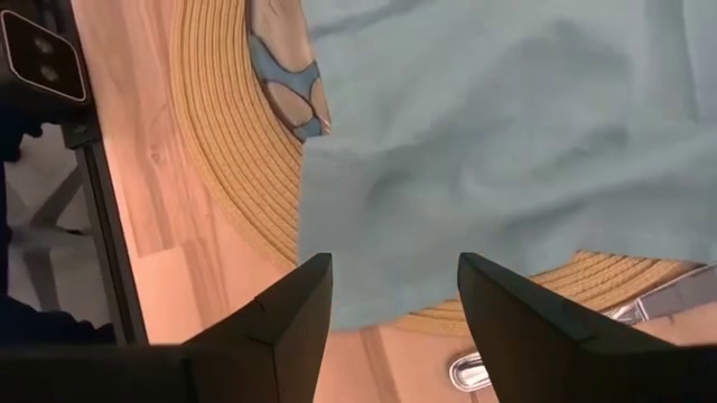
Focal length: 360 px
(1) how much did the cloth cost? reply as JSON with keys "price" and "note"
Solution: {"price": null, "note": "can't tell the cloth's price from the photo"}
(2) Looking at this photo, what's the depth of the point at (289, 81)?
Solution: 21.8 centimeters from the camera.
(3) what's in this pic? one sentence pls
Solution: A wrist-camera view of a dark two-fingered gripper over a wrinkled grey-blue cloth lying on a round woven mat on a wooden-looking table.
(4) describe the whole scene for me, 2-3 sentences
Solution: A grey-blue cloth is spread over a round, tan woven mat on a light wood-look surface, with something patterned in blue and brown partly showing beside it. Two dark gripper fingers reach in from the bottom, and a shiny metal utensil is partly hidden by the right one. On the left, past the edge of the surface, there's some dark equipment and a pale floor.
